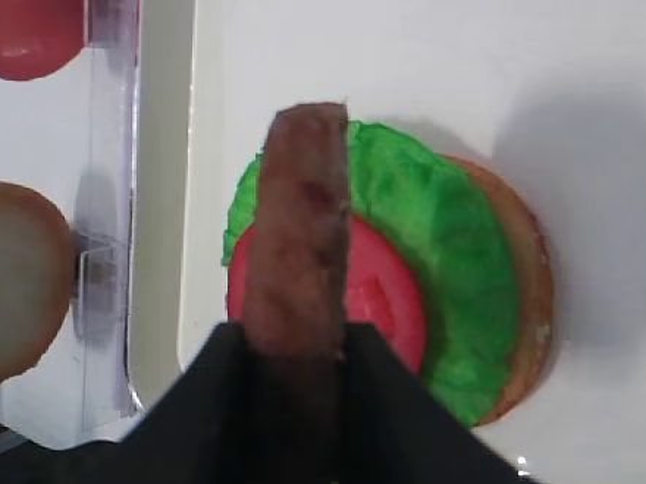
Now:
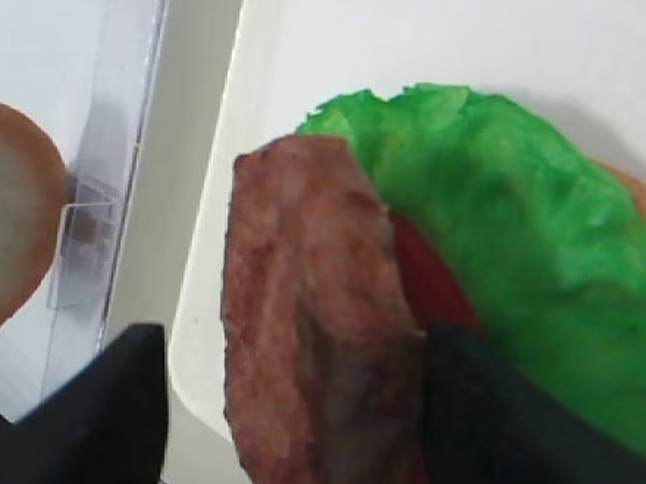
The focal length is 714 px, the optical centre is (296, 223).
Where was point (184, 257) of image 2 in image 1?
[176, 277]
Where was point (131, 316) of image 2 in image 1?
[144, 328]
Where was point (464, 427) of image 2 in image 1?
on the gripper
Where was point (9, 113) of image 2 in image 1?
[24, 191]
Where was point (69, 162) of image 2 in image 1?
[70, 221]
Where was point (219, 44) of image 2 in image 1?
[179, 114]
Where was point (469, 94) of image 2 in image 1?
[360, 125]
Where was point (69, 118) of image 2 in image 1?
[64, 187]
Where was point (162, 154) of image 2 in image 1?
[149, 202]
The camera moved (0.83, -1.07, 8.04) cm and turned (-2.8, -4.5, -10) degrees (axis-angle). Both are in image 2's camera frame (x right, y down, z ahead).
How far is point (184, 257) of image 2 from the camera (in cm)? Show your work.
Match in image 1: (176, 277)
Lens distortion: small
With the camera's turn undone = (176, 277) rotated by (2.8, 4.5, 10) degrees = (229, 225)
Parallax in x = 229 - 184 = 45 px
Pixels from centre = 229 - 296 = -67 px
Depth = (focal length * move right - pixels from centre * move ahead) / parallax = (714 * 0.83 - (-67) * 8.04) / 45 = (592.62 - (-538.68)) / 45 = 1131.3 / 45 = 25.1 cm
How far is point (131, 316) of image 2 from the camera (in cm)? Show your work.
Match in image 1: (144, 328)
Lens distortion: small
With the camera's turn undone = (144, 328) rotated by (2.8, 4.5, 10) degrees = (190, 269)
Parallax in x = 190 - 131 = 59 px
Pixels from centre = 190 - 296 = -106 px
Depth = (focal length * move right - pixels from centre * move ahead) / parallax = (714 * 0.83 - (-106) * 8.04) / 59 = (592.62 - (-852.24)) / 59 = 1444.86 / 59 = 24.5 cm
